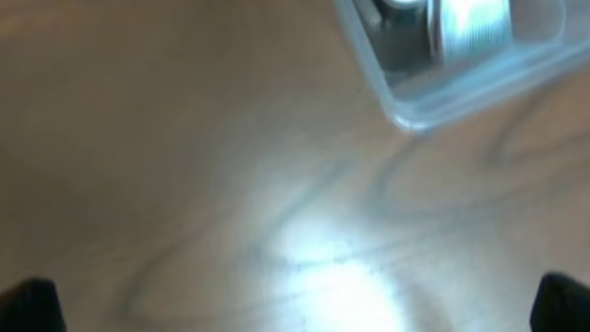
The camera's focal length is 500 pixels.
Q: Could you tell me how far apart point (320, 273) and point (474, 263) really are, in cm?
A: 11.8
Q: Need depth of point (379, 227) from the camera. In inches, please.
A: 15.0
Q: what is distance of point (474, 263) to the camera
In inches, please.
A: 15.3
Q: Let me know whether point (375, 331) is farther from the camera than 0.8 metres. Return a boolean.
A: false
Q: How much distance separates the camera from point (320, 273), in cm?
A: 38.8
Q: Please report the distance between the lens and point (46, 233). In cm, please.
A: 37.5
